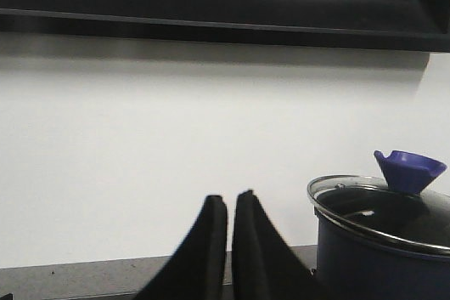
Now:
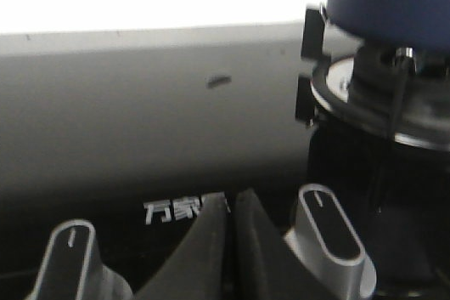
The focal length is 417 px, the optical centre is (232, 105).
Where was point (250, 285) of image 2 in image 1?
on the gripper
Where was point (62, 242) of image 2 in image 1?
out of view
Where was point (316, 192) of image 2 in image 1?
out of view
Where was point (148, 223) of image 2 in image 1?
out of view
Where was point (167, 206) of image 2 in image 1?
out of view
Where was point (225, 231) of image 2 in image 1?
on the gripper
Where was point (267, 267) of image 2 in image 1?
on the gripper
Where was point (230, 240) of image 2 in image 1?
on the gripper
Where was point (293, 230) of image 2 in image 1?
out of view
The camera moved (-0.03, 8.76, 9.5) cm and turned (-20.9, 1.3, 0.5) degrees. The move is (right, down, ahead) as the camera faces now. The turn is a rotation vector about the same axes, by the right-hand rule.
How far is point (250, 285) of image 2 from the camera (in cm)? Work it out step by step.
In image 1: it moves with the camera, so can't triangulate
Depth ≈ 7.6 cm
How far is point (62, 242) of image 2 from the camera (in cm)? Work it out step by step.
In image 1: out of view, so can't triangulate
Depth ≈ 15.3 cm
